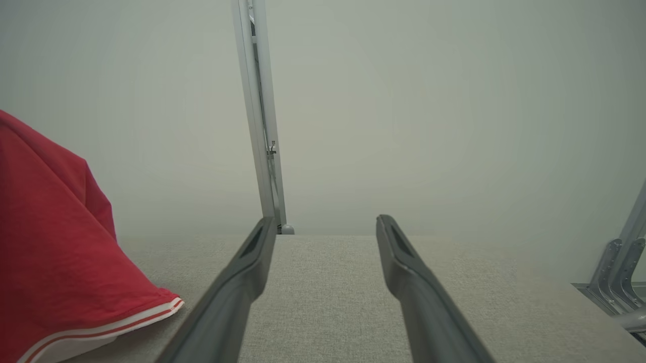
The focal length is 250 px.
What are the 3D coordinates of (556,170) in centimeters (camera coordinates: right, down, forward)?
(60.7, -3.1, 61.8)

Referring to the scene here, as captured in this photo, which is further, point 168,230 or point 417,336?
point 168,230

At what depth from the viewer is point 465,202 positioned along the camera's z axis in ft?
2.24

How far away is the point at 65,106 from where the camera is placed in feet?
2.34

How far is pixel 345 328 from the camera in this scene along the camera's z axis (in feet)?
0.86

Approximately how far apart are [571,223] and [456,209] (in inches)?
12.39

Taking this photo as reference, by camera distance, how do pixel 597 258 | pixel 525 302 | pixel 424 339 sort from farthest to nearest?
pixel 597 258 → pixel 525 302 → pixel 424 339

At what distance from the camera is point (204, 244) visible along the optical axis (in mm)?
456

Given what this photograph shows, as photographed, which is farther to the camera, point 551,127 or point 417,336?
point 551,127

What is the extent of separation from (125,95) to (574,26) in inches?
44.34

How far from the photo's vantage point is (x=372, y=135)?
2.150ft

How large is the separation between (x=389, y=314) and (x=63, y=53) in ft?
3.34

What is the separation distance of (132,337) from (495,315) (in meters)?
0.40

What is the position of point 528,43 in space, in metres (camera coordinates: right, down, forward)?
(0.468, -0.314, 0.535)

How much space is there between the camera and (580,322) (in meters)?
0.27

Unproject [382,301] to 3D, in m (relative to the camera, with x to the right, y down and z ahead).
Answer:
(0.075, 0.144, 0.300)

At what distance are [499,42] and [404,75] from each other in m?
0.22

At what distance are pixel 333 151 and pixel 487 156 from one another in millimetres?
397

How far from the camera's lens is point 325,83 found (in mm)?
628

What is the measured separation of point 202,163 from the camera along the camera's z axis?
732 millimetres

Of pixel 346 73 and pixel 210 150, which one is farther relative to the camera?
pixel 210 150

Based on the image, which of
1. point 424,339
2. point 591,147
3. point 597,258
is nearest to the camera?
point 424,339

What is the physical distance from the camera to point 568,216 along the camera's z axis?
2.137 ft
